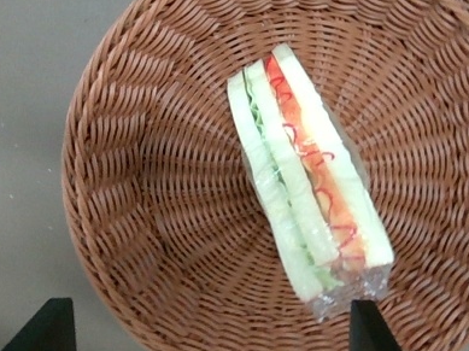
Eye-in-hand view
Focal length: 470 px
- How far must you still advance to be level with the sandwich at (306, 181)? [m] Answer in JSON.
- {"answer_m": 0.074}
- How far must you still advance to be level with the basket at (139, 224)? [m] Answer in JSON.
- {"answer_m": 0.160}
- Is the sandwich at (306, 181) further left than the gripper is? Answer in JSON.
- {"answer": false}
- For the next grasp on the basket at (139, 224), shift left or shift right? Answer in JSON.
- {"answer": "left"}
